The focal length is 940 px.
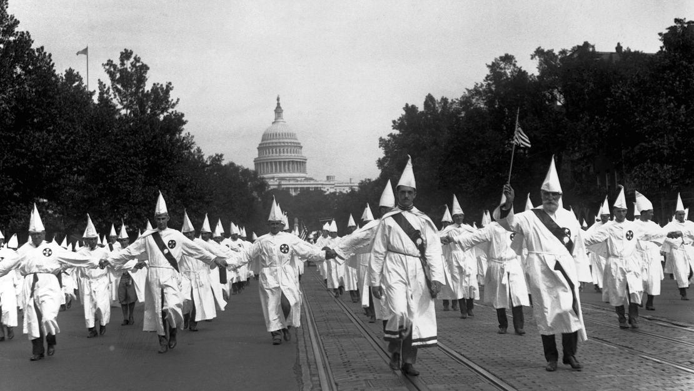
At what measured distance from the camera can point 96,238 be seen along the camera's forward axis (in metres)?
19.4

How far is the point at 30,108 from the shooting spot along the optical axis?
3828cm

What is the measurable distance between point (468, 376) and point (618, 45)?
183 feet

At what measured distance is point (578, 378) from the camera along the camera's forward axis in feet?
30.3

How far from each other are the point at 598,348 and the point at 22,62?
3192 cm

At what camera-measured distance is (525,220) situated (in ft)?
33.8

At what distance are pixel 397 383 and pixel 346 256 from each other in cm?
377

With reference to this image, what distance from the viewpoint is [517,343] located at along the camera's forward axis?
12.7 m

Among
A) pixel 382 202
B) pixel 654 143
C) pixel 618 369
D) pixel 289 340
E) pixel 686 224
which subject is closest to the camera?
pixel 618 369

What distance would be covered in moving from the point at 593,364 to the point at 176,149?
4068 centimetres

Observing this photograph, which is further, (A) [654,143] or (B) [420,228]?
(A) [654,143]

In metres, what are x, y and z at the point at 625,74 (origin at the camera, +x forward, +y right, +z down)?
(49.25, 14.60, -6.33)

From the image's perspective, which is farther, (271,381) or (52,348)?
(52,348)

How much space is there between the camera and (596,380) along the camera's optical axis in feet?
29.9

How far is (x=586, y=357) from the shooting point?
10.8 meters

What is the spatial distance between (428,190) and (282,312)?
52256 mm

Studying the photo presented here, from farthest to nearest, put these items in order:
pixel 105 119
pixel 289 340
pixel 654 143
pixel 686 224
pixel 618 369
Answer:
pixel 105 119
pixel 654 143
pixel 686 224
pixel 289 340
pixel 618 369

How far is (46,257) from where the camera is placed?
1351cm

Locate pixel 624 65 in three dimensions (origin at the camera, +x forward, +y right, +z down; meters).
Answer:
(51.41, 15.17, -7.12)

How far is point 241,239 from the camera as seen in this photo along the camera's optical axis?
35.9m

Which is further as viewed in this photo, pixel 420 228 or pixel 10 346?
pixel 10 346

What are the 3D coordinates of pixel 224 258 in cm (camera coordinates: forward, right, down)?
(1442, -189, 97)

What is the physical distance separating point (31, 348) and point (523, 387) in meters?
8.95
